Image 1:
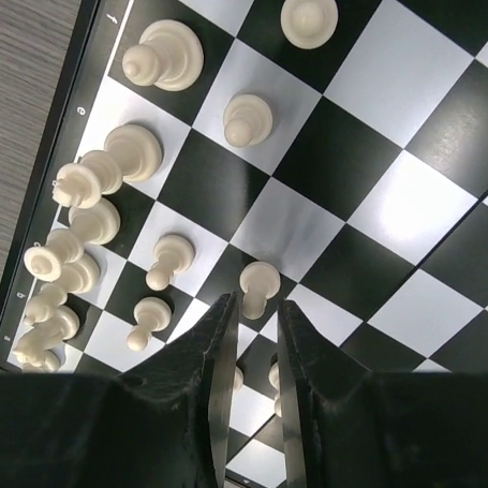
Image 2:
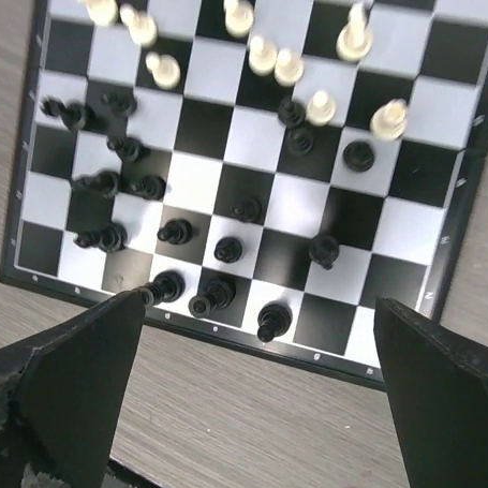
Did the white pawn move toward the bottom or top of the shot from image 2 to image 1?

bottom

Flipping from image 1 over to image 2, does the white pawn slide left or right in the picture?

left

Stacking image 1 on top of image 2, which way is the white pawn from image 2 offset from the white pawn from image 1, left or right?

left

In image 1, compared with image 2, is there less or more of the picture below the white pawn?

less

